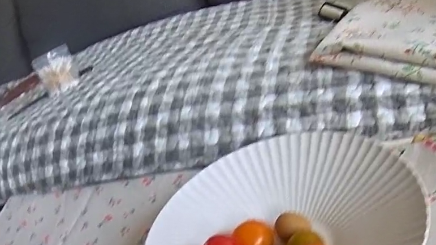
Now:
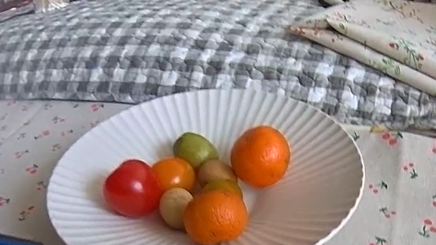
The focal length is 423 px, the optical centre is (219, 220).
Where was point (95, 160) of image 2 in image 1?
[177, 240]
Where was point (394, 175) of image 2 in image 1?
out of view
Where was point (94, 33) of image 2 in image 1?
[121, 108]
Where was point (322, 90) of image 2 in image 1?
[358, 114]
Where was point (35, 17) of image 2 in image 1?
[53, 102]
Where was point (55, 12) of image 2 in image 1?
[71, 92]
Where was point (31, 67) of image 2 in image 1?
[70, 155]
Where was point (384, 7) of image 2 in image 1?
[383, 8]
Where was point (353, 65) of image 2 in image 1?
[378, 80]
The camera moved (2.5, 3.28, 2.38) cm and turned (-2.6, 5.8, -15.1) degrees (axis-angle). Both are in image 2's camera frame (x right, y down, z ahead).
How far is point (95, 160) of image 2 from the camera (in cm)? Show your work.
Match in image 1: (177, 240)
Lens distortion: too large to triangulate
Depth ≈ 31.4 cm
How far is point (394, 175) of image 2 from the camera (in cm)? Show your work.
Match in image 1: out of view, so can't triangulate
Depth ≈ 30.9 cm
